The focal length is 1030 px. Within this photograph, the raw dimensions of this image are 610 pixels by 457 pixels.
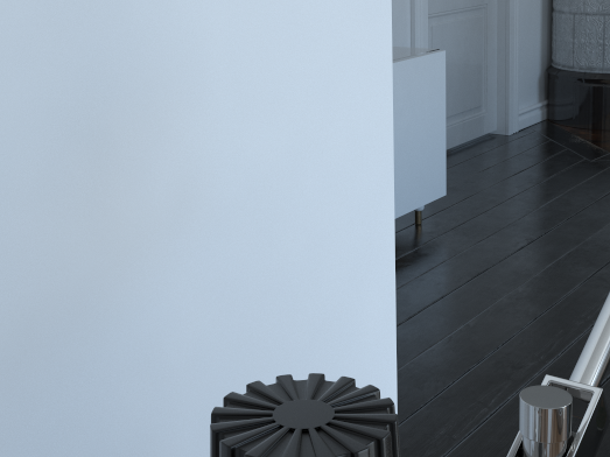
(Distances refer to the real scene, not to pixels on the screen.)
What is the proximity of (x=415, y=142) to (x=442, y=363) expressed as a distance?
1.25m

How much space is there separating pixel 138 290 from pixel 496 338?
2771mm

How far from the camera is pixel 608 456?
2.50 metres

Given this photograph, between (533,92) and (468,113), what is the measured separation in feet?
2.38

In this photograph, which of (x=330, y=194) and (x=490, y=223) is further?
(x=490, y=223)

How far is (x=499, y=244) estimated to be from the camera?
13.3ft

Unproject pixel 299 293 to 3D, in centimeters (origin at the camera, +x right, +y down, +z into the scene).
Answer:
(0, 4, 61)

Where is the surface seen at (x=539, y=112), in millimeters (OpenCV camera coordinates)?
(1440, -711, 6246)

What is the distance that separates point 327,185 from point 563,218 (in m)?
3.87

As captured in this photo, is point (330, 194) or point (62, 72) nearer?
point (62, 72)

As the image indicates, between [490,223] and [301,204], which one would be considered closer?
[301,204]

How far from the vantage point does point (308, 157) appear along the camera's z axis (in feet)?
1.97

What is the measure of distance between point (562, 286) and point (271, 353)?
3.12 metres

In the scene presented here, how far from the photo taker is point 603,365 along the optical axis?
28cm

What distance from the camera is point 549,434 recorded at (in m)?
0.26

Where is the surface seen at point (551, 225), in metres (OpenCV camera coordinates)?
(1.02, -0.01, 4.25)

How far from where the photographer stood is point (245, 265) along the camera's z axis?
1.87 feet

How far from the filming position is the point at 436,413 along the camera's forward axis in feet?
8.99

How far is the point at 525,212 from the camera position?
4441 millimetres

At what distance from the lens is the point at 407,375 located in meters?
2.96

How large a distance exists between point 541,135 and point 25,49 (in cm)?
570

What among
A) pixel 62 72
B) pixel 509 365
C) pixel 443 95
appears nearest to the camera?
pixel 62 72

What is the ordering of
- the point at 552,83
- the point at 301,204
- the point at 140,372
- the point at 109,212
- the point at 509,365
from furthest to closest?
the point at 552,83, the point at 509,365, the point at 301,204, the point at 140,372, the point at 109,212
